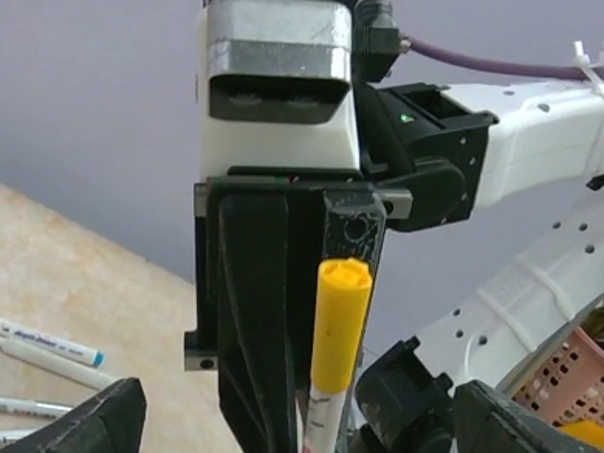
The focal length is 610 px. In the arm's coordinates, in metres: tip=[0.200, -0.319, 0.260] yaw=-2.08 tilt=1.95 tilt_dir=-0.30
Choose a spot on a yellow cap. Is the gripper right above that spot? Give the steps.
Yellow cap: pixel (344, 280)
Going straight down, the gripper lands at: (299, 393)
Gap right in the image ≈ -0.005 m, ignoring height (the point only appears right of the landing spot because of the viewpoint)
Gap up in the image ≈ -0.002 m
Image right, in the arm's axes = (cos(yaw), sin(yaw)) = (cos(-2.08), sin(-2.08)) = (-0.487, -0.873)
Image up, in the arm's axes = (-sin(yaw), cos(yaw)) = (0.873, -0.487)
Move = gap right × image right + gap up × image up = -0.005 × (-0.487, -0.873) + (-0.002) × (0.873, -0.487) = (0.001, 0.005) m
Target = tip + move = (0.200, -0.319) + (0.001, 0.005) = (0.201, -0.314) m
Length of the move = √(0.001² + 0.005²) = 0.005 m
Lined up (within 0.02 m)? 0.005 < 0.02, so yes
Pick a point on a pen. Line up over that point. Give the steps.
Pen: pixel (0, 326)
Going straight down, the gripper lands at: (299, 393)
Gap right in the image ≈ -0.150 m
Gap up in the image ≈ 0.294 m
Image right, in the arm's axes = (cos(yaw), sin(yaw)) = (cos(-2.08), sin(-2.08)) = (-0.487, -0.873)
Image up, in the arm's axes = (-sin(yaw), cos(yaw)) = (0.873, -0.487)
Move = gap right × image right + gap up × image up = -0.150 × (-0.487, -0.873) + 0.294 × (0.873, -0.487) = (0.330, -0.012) m
Target = tip + move = (0.200, -0.319) + (0.330, -0.012) = (0.530, -0.331) m
Length of the move = √(0.330² + (-0.012)²) = 0.330 m
Already lined up (within 0.02 m)? 0.330 ≥ 0.02, so no
